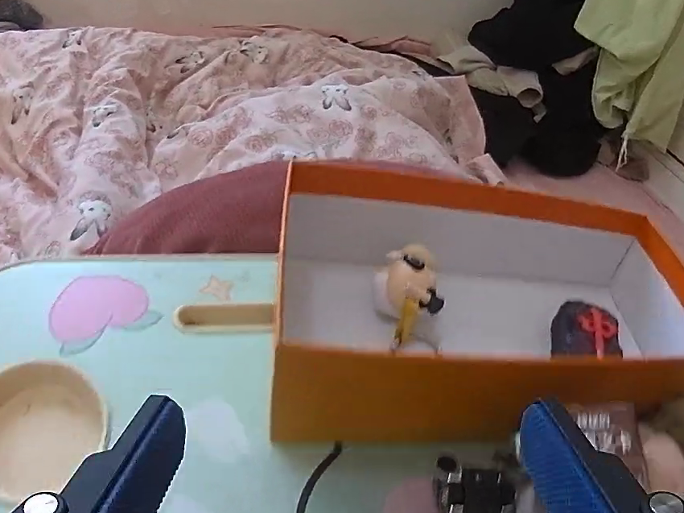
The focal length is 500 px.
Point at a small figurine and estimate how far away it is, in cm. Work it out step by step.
Pixel: (408, 282)
Endpoints: (375, 298), (440, 296)
Apparent size = √((440 - 375)² + (298 - 296)²) = 65 px
Real size ≈ 3.6 cm
Depth = focal length × real size / apparent size = 500 × 3.6 / 65 = 27.7 cm
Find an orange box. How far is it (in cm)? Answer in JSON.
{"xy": [515, 253], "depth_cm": 30.8}
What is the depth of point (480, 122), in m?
0.95
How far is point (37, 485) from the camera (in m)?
0.17
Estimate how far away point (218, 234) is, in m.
0.32
